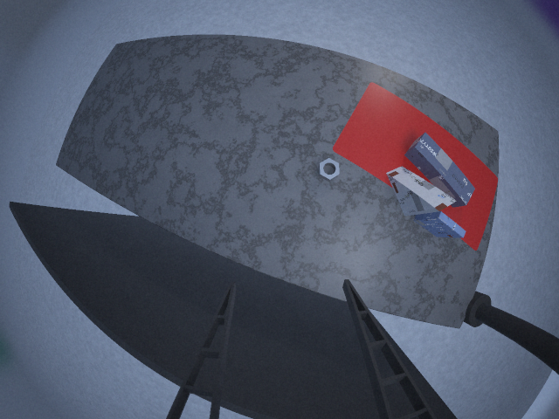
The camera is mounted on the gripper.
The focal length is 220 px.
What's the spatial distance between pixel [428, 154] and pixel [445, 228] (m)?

0.153

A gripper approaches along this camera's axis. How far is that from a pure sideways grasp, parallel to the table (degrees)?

83

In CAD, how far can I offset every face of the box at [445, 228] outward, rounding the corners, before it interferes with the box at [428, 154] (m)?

0.070

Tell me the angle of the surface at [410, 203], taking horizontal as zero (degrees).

90

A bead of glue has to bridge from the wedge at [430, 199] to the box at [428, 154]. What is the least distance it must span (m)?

0.025

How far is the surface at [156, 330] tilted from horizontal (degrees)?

90

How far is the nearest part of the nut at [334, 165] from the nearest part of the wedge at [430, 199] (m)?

0.107

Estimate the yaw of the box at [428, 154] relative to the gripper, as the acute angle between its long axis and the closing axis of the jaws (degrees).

43

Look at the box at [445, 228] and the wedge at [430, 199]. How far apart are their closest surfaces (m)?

0.009

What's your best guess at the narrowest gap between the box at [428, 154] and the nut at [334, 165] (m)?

0.161

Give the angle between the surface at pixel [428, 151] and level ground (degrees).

0

